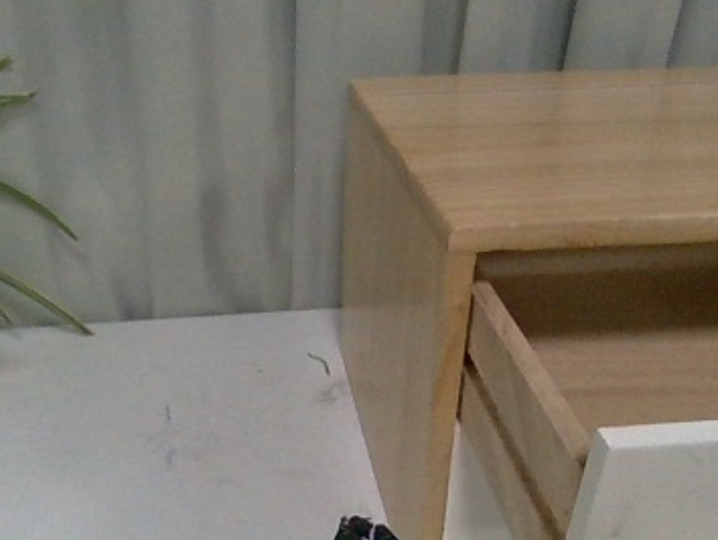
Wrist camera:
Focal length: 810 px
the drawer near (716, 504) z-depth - 23.1 centimetres
